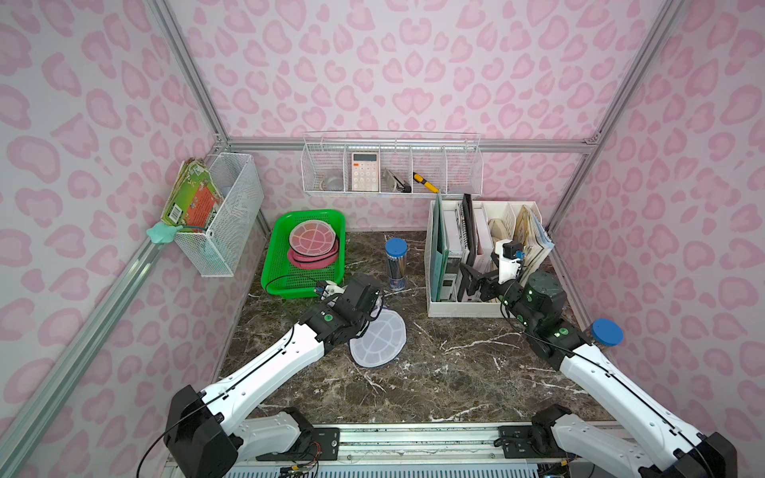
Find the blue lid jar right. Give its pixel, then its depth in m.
(604, 331), 0.728 m
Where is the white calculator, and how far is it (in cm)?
(365, 167), 96.1 cm
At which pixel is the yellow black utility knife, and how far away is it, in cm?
(416, 177), 100.6 cm
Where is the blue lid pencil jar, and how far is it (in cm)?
(395, 249), 90.2 cm
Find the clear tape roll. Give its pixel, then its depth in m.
(334, 183), 0.951 m
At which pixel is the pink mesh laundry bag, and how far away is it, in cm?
(313, 243), 114.4 cm
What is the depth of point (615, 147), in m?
0.921
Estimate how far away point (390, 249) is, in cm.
90.0
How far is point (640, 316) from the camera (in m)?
0.838
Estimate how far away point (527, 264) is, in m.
0.870
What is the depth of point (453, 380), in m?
0.853
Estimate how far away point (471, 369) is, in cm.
87.1
